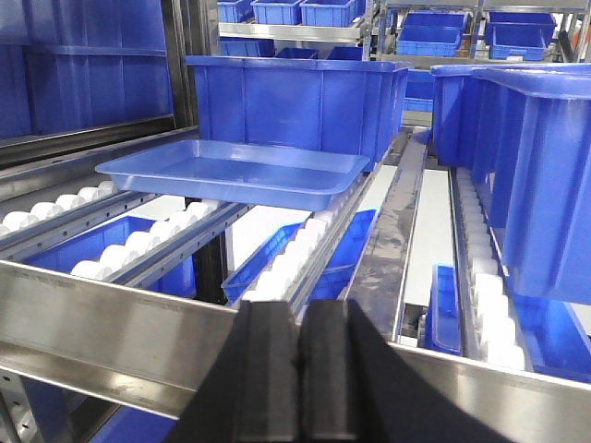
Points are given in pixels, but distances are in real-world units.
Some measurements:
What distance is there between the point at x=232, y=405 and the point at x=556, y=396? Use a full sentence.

As the crow flies, the point at x=232, y=405 to the point at x=556, y=396 is 236 millimetres.

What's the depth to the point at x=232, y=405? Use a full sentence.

Relative to the camera, the point at x=232, y=405 sits at a depth of 74 millimetres.

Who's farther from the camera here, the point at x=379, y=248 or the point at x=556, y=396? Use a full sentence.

Of the point at x=379, y=248 and the point at x=556, y=396, the more distant from the viewpoint is the point at x=379, y=248.

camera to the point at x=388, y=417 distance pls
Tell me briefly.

The point at x=388, y=417 sits 68 millimetres from the camera.

